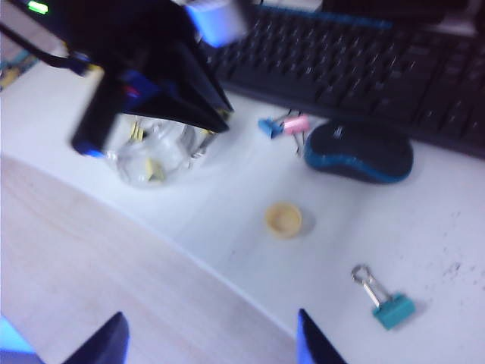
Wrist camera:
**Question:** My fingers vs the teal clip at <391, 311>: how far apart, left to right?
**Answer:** For the teal clip at <391, 311>: 109 millimeters right.

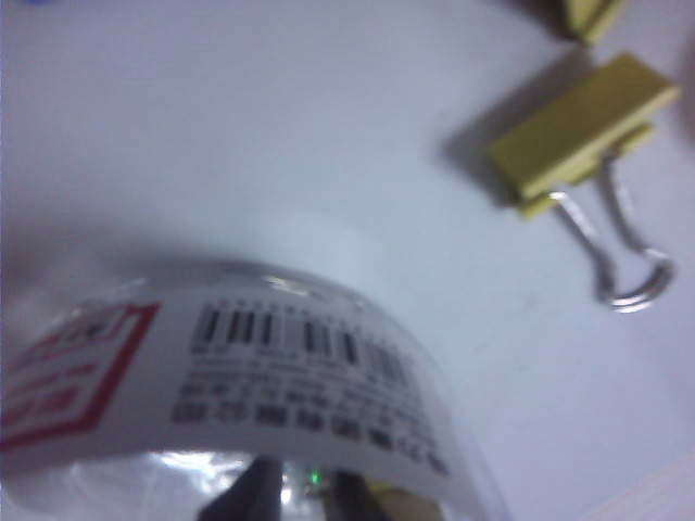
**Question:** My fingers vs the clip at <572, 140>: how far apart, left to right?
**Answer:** For the clip at <572, 140>: 42 millimeters right.

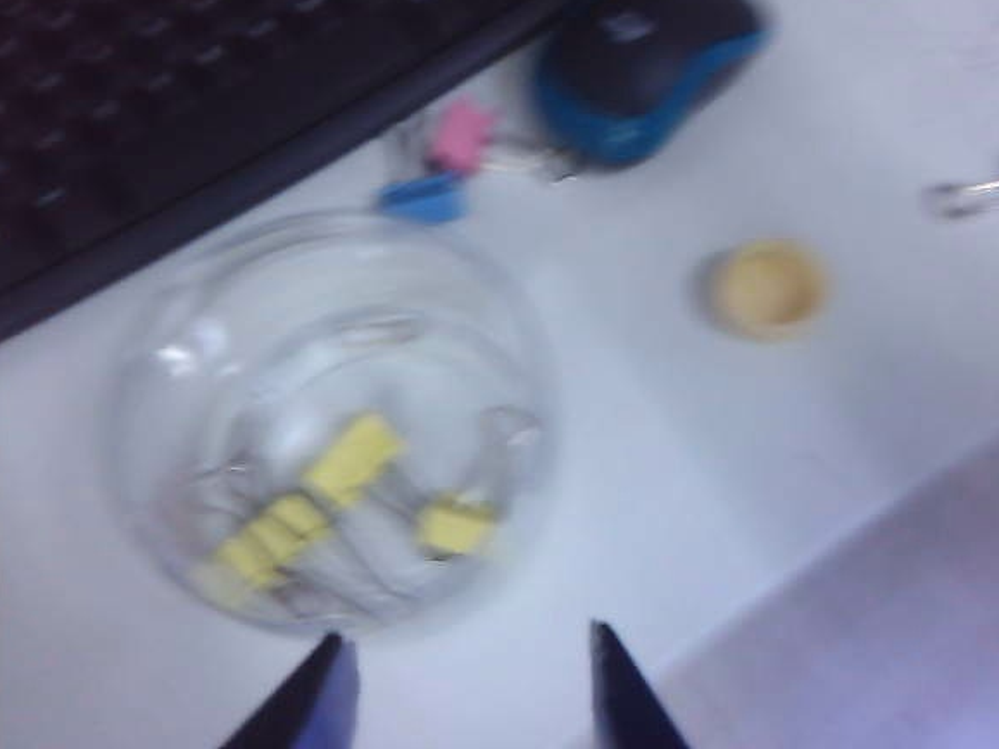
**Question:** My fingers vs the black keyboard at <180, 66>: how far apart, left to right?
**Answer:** For the black keyboard at <180, 66>: 116 millimeters left.

